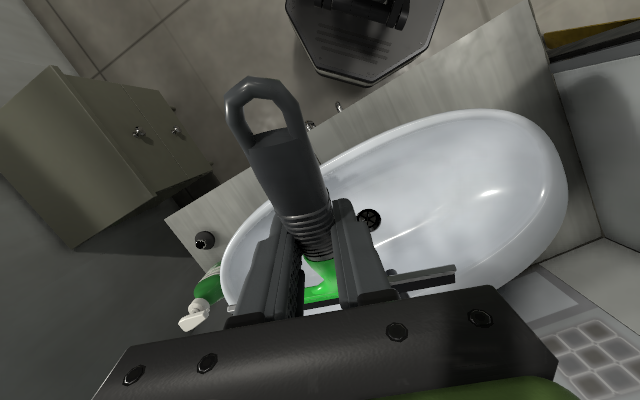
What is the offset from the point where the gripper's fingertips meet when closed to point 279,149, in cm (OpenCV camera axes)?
(-1.0, -2.9, -7.8)

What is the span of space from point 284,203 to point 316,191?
0.013 metres

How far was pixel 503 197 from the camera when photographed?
1.286ft

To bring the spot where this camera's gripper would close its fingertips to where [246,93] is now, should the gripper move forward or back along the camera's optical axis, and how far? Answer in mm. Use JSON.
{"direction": "back", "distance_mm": 93}

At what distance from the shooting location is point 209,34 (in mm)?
1145

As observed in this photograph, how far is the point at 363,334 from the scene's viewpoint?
0.186 ft

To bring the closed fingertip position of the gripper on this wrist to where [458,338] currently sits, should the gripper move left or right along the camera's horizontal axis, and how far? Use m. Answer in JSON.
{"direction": "right", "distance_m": 0.030}

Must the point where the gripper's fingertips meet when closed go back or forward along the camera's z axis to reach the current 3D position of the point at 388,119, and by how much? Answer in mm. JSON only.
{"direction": "forward", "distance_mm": 298}

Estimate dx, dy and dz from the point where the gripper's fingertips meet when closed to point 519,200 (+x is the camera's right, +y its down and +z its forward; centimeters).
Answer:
(29.1, -1.4, 21.9)

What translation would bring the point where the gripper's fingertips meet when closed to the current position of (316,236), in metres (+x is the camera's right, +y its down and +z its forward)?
(0.000, 0.003, -0.030)

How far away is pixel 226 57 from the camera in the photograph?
46.01 inches

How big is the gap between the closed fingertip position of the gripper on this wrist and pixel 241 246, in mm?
296

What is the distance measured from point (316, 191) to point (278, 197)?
14 millimetres

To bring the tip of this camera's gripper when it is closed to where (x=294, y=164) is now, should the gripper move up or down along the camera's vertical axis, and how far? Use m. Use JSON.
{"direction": "up", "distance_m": 0.026}

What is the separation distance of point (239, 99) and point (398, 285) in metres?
0.235

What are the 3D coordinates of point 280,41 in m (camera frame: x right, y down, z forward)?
(-0.175, -0.702, 1.136)

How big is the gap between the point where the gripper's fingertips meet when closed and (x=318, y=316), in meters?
0.090

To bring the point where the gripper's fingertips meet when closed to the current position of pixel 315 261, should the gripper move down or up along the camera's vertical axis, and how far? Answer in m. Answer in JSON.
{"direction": "down", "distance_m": 0.023}

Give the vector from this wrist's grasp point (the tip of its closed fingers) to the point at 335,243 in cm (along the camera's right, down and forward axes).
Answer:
(0.9, 0.4, -4.4)

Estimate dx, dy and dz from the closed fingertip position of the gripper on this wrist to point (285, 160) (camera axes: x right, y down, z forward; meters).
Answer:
(-0.008, -0.027, -0.075)
